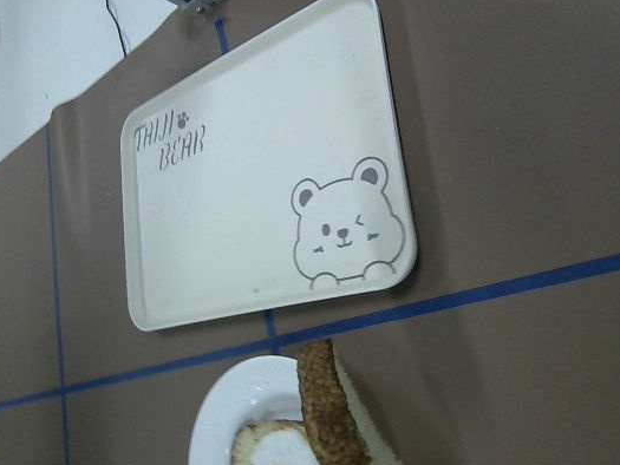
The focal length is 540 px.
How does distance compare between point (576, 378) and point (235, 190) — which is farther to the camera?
point (235, 190)

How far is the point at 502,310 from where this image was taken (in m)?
0.38

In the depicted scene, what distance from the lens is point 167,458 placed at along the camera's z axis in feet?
1.95

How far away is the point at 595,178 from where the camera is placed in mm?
351

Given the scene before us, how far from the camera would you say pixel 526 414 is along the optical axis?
0.37 m

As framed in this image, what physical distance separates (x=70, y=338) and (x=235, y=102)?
1.359 ft

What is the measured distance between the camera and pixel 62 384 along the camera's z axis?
74.8 centimetres

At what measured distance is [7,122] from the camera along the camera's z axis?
120.5 centimetres

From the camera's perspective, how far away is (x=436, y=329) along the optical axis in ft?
1.35

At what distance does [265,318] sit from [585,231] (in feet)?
0.95

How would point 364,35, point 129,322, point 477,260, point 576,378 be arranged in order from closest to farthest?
1. point 576,378
2. point 477,260
3. point 364,35
4. point 129,322

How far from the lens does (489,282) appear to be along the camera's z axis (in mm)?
390

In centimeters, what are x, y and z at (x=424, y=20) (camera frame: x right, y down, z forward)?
(9.3, -17.2, 43.9)

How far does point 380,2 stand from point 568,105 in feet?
0.62

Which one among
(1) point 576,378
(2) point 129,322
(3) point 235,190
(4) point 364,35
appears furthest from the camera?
(2) point 129,322

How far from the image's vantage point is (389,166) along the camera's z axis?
446 mm

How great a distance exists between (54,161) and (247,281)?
1.485 ft

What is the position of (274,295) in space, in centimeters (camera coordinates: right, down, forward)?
(-3.3, 5.9, 51.3)

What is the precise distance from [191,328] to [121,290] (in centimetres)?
14.4

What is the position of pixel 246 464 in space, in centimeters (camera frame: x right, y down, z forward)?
(-5.6, 20.3, 48.1)

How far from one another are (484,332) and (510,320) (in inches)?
0.81

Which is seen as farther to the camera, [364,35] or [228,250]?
[228,250]

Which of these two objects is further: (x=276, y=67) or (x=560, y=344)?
(x=276, y=67)
